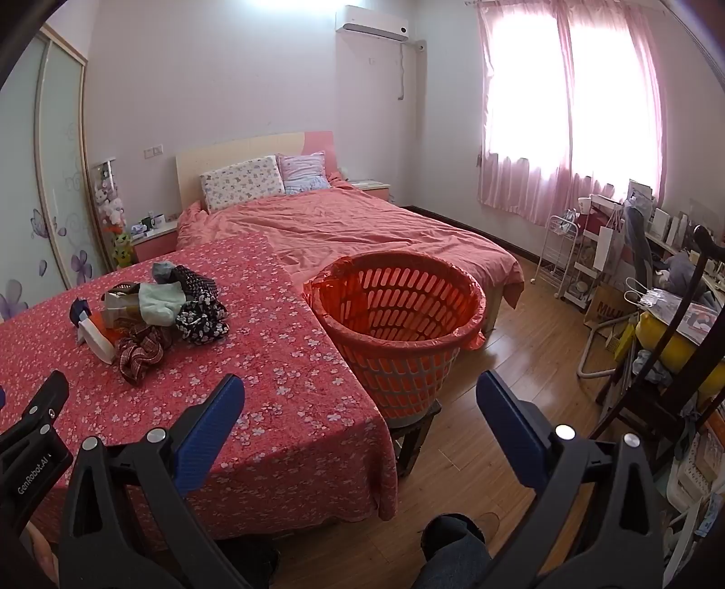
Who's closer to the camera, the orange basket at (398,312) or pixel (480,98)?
When the orange basket at (398,312) and pixel (480,98) are compared by distance to the camera, the closer is the orange basket at (398,312).
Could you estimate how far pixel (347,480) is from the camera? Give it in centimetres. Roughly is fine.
Pixel (347,480) appears at a camera distance of 27 cm.
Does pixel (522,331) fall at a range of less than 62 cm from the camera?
Nope.
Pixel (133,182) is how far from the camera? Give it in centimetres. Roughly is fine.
The camera is separated from pixel (133,182) by 162 cm.
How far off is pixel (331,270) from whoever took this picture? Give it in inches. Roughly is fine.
In this image, the depth of pixel (331,270) is roughly 19 in.
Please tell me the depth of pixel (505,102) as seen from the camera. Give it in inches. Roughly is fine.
Measured from the camera, pixel (505,102) is 70 in away.
